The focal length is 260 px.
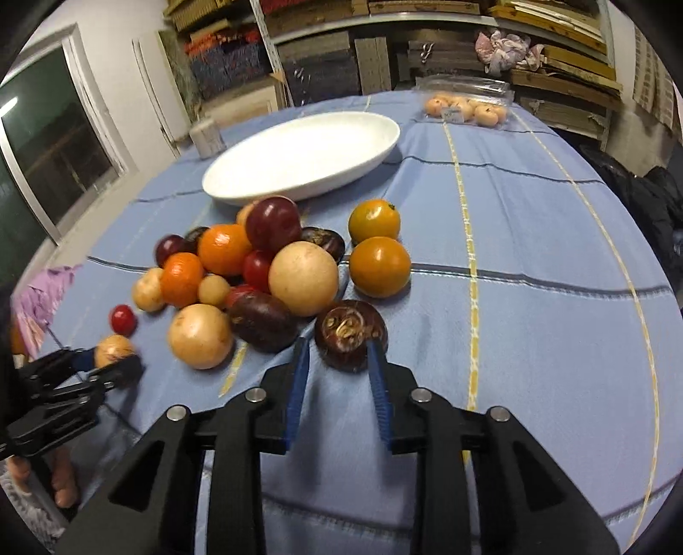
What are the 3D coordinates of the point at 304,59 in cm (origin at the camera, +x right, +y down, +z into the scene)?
(-17.3, -117.3, 101.1)

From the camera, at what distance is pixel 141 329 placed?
20.1 cm

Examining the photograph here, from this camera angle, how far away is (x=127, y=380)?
0.154m

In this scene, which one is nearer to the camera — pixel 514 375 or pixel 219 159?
pixel 514 375

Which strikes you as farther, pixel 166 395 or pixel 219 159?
pixel 219 159

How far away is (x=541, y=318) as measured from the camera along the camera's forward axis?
0.132 metres

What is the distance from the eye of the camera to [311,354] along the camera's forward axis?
0.155m

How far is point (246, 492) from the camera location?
4.1 cm

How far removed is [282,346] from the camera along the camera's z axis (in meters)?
0.149

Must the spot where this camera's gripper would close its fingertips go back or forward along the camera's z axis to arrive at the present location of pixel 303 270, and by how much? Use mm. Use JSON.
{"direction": "forward", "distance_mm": 20}

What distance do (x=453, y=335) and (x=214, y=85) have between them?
187.9 centimetres

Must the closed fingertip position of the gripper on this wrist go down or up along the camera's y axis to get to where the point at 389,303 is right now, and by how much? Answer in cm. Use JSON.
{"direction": "up", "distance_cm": 2.2}

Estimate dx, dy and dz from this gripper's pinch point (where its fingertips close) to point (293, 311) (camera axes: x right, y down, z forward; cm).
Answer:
(-2.8, -1.8, 2.9)

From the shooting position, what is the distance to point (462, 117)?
0.338 m

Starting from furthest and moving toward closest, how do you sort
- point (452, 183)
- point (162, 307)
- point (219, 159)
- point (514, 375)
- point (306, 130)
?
point (306, 130) > point (219, 159) > point (452, 183) > point (162, 307) > point (514, 375)

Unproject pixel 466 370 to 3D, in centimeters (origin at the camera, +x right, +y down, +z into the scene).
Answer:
(7.2, 5.0, 12.8)

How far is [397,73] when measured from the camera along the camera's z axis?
3.603ft

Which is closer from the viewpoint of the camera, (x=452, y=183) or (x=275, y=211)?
(x=275, y=211)

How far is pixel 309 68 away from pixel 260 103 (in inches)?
13.07

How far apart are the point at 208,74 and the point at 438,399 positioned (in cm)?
193.6

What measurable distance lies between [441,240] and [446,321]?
72mm

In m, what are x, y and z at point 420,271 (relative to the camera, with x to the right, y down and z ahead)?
(0.058, -0.007, 0.178)

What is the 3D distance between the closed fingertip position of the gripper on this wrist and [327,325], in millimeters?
20

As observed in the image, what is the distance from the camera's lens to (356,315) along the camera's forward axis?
14.2cm

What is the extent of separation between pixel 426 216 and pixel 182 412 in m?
0.217

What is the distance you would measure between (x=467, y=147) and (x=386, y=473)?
362 mm

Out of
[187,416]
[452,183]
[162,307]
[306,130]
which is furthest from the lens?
[306,130]
